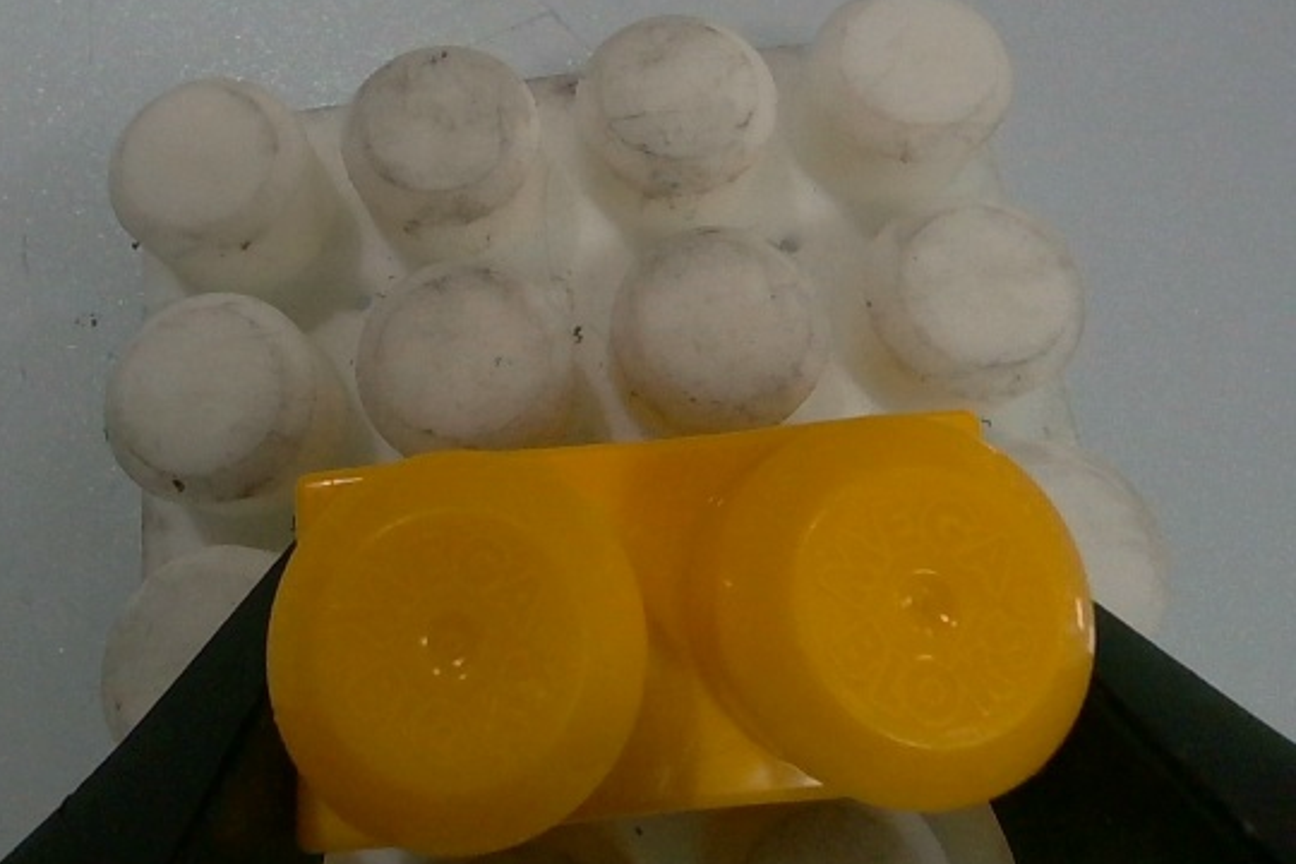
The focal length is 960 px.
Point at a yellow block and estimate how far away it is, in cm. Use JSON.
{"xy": [524, 642], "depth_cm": 6.3}
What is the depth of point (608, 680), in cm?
6.3
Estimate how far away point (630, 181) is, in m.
0.12
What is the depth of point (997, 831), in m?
0.09
